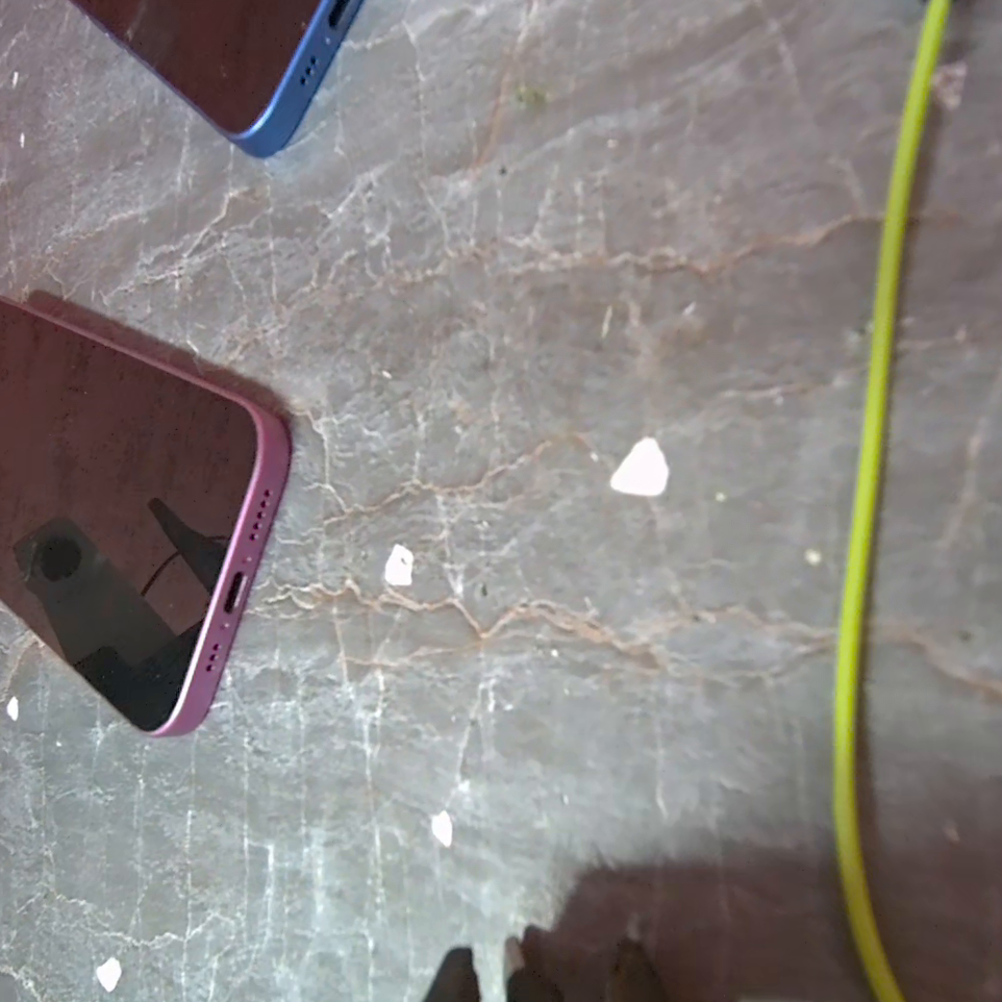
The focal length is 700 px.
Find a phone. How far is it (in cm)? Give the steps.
Location: (111, 475)
Edge pixels: (40, 638), (155, 361)
Apparent size = √((155 - 40)² + (638 - 361)²) = 300 px
True size ≈ 7.1 cm
Depth = focal length · true size / apparent size = 700 · 7.1 / 300 = 16.6 cm
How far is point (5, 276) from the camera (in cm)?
23.4
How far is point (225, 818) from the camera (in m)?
0.146
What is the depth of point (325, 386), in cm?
14.6
